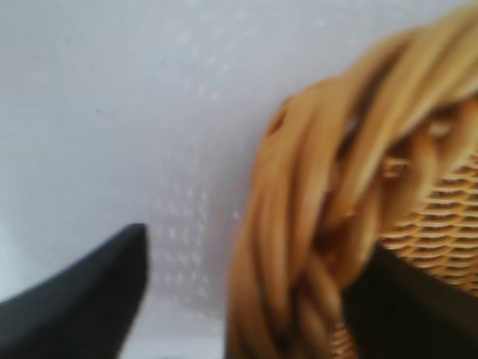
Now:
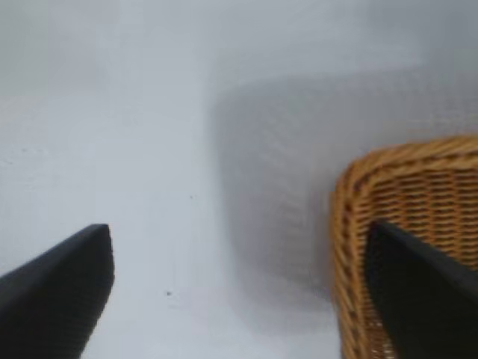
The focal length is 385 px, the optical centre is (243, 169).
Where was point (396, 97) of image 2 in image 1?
out of view
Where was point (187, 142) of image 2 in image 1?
out of view
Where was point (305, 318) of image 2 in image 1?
[176, 338]
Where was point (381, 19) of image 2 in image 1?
out of view
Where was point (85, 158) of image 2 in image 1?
out of view
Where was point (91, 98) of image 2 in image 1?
out of view
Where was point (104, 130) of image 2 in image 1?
out of view
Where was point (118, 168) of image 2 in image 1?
out of view
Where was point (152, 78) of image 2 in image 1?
out of view
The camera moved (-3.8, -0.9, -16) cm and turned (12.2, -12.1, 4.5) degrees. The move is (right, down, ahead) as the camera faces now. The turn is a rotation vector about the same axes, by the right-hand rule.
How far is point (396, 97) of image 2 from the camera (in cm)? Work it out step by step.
Match in image 1: out of view, so can't triangulate
Depth ≈ 29.0 cm
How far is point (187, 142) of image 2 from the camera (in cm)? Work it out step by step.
Match in image 1: out of view, so can't triangulate
Depth ≈ 28.1 cm
